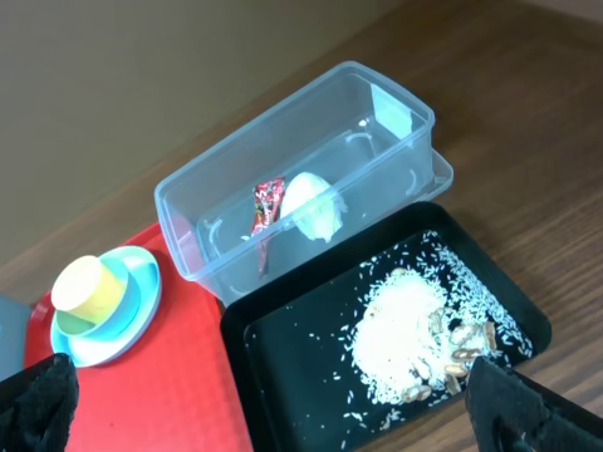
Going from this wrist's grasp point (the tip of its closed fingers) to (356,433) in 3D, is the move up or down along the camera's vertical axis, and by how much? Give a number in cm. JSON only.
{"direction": "down", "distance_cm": 15.2}

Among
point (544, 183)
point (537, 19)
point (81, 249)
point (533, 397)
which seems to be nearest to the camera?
point (533, 397)

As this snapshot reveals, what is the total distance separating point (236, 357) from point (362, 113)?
1.196 feet

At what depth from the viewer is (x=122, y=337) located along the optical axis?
507mm

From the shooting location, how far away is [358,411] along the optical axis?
0.378 meters

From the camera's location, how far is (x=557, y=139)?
0.483 m

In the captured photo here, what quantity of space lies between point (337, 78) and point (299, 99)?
0.056 meters

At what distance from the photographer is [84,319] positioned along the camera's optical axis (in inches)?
19.21

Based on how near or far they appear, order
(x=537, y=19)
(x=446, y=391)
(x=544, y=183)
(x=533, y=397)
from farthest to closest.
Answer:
(x=537, y=19)
(x=544, y=183)
(x=446, y=391)
(x=533, y=397)

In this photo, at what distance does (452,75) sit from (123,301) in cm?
55.4

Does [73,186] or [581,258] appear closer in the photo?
[581,258]

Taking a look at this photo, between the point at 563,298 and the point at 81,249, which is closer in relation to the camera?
the point at 563,298

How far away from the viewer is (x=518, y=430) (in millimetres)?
80

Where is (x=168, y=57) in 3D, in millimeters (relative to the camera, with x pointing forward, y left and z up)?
(646, 216, 275)

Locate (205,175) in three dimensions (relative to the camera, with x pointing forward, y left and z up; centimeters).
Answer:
(54.1, 13.0, 6.9)

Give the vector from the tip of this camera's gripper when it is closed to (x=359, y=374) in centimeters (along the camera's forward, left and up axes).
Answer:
(30.3, -6.3, -10.9)

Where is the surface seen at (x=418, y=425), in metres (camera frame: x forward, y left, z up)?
(0.357, -0.100, -0.171)

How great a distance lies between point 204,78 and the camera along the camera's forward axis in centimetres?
69.2

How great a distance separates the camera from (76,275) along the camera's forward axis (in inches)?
19.40

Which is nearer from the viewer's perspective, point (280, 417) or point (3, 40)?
point (280, 417)

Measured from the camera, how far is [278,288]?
1.503 feet

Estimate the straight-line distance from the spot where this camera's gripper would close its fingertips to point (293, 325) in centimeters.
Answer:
36.5

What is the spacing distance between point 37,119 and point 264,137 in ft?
1.257

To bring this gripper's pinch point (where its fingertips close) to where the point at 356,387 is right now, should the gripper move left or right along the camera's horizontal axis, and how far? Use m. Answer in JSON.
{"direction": "right", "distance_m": 0.058}

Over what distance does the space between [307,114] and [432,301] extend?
0.290m

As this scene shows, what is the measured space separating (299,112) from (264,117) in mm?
50

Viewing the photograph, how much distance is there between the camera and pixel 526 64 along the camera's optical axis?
1.863ft
